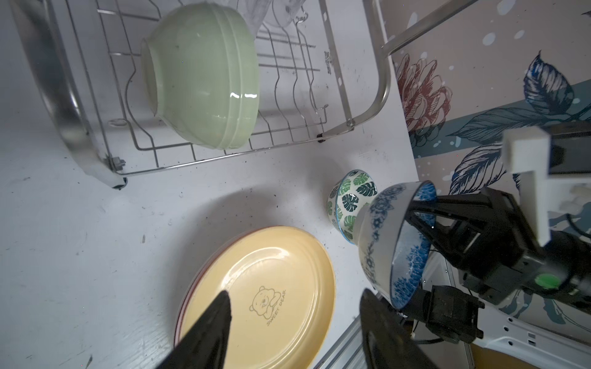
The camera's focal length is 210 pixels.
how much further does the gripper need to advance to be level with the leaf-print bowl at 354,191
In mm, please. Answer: 268 mm
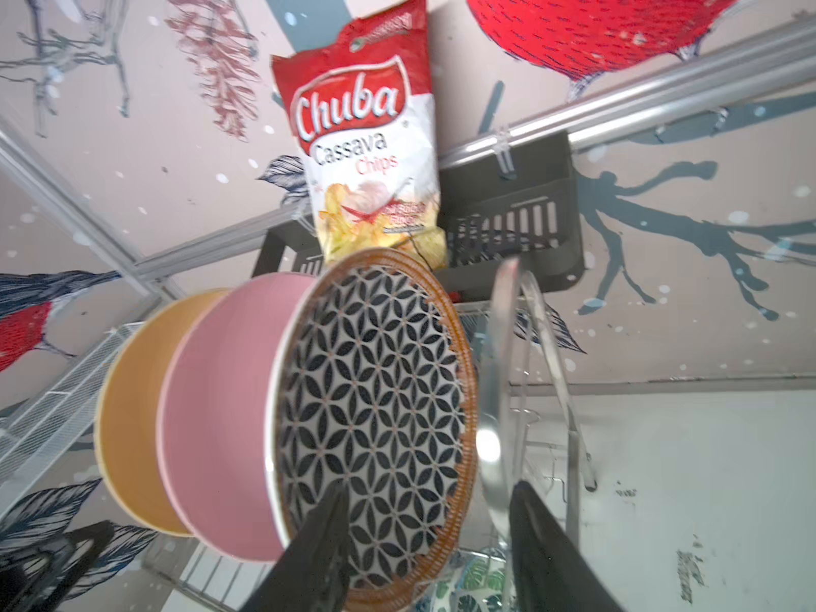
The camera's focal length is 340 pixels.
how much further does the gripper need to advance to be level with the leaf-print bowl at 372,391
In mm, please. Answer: 118 mm
